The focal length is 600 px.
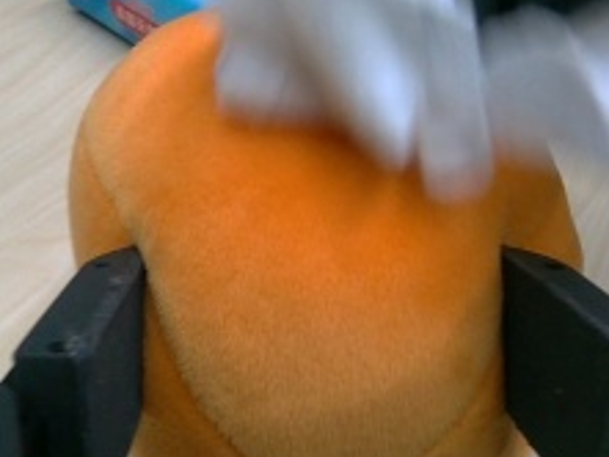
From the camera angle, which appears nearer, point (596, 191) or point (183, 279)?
point (183, 279)

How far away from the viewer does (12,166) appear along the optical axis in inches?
10.37

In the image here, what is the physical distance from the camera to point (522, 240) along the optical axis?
106 mm

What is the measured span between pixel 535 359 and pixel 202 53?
0.222 feet

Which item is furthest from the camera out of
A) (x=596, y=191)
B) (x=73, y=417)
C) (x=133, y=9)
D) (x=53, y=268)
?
(x=133, y=9)

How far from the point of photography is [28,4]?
1.250ft

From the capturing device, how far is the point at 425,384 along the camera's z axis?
96 millimetres

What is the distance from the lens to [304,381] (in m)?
0.10

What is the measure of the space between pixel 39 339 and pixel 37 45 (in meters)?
0.33

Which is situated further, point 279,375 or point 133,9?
point 133,9

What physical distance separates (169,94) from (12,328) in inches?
5.79

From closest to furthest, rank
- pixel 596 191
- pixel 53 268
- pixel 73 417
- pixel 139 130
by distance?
pixel 73 417 → pixel 139 130 → pixel 53 268 → pixel 596 191

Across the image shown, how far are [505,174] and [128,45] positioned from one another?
0.30m

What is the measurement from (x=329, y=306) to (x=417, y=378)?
0.061 feet

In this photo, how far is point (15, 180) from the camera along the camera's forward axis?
25.7cm

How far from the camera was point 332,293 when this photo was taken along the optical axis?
0.10m

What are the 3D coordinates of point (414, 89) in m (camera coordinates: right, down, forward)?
(0.015, -0.019, 0.085)

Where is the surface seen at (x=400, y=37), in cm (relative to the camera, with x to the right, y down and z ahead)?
(1.3, -2.5, 8.1)

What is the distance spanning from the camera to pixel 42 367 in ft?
0.21

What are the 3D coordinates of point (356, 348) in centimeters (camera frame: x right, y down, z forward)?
(0.8, 1.9, 9.7)

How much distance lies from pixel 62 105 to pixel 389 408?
10.30 inches

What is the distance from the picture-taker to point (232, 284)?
3.34 inches

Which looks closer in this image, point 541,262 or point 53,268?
point 541,262
